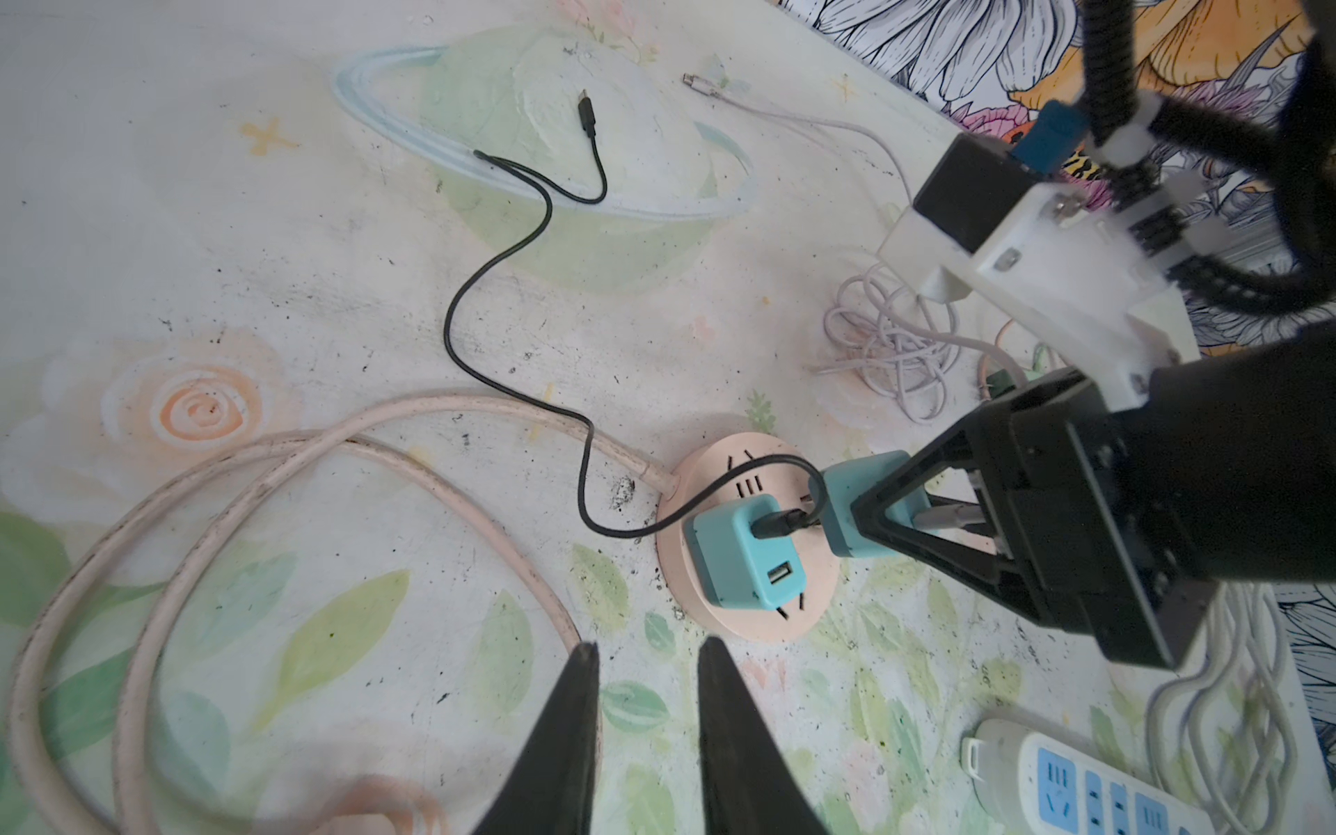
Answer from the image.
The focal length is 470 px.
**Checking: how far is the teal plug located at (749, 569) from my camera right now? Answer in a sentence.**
The teal plug located at (749, 569) sits 199 millimeters from the camera.

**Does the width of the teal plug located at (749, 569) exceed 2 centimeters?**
Yes

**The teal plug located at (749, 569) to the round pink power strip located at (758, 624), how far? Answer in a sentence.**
The straight-line distance between the teal plug located at (749, 569) and the round pink power strip located at (758, 624) is 47 millimeters.

